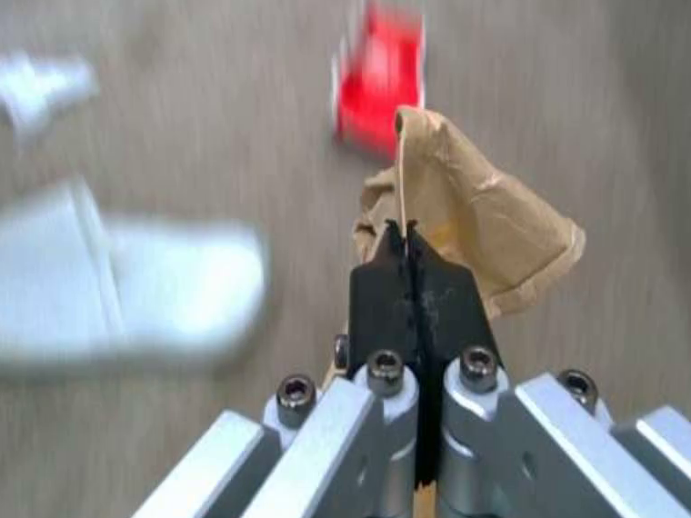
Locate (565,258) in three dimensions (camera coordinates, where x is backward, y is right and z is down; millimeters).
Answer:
(-144, 73, 0)

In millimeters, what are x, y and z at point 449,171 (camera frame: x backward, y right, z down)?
(-151, 36, -23)

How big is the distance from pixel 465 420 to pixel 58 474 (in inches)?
11.36

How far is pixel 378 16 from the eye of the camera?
1.405 ft

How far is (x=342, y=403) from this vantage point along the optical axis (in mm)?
79

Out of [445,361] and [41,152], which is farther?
[41,152]

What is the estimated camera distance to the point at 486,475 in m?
0.089

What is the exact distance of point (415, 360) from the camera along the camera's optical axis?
9.8cm

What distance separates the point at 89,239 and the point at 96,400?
90 mm

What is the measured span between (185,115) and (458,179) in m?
0.323

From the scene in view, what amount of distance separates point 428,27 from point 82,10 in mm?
376

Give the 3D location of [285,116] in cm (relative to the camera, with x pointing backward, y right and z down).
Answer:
(-39.1, -5.2, -9.4)

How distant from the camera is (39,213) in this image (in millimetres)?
342

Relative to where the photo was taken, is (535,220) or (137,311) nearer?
(535,220)

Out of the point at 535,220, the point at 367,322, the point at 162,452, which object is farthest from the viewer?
the point at 162,452

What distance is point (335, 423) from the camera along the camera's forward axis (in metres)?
0.074

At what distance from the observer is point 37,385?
30.6 cm

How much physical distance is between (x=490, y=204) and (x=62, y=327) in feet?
0.989

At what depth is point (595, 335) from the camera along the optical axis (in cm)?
28.1

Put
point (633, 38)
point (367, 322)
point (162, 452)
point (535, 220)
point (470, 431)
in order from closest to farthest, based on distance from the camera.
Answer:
point (470, 431)
point (367, 322)
point (535, 220)
point (162, 452)
point (633, 38)

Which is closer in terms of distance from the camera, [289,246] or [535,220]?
[535,220]

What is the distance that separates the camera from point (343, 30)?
431 mm

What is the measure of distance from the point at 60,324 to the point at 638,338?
1.281 feet
